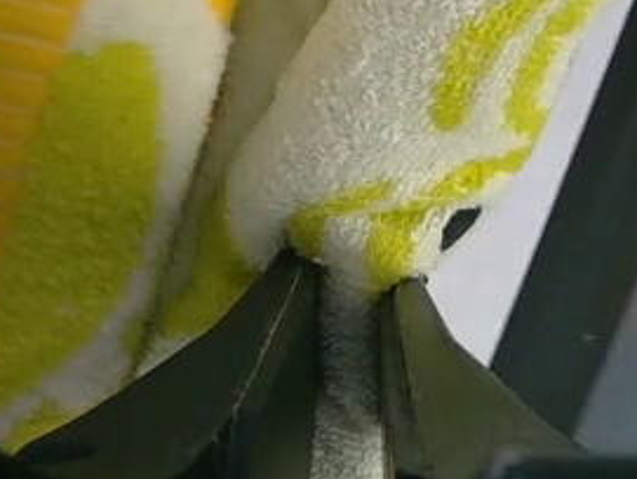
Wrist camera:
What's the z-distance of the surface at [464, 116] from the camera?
approximately 11.9cm
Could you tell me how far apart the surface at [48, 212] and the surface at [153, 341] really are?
approximately 4.1cm
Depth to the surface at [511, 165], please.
approximately 13.1cm
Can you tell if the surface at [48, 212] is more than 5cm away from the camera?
yes
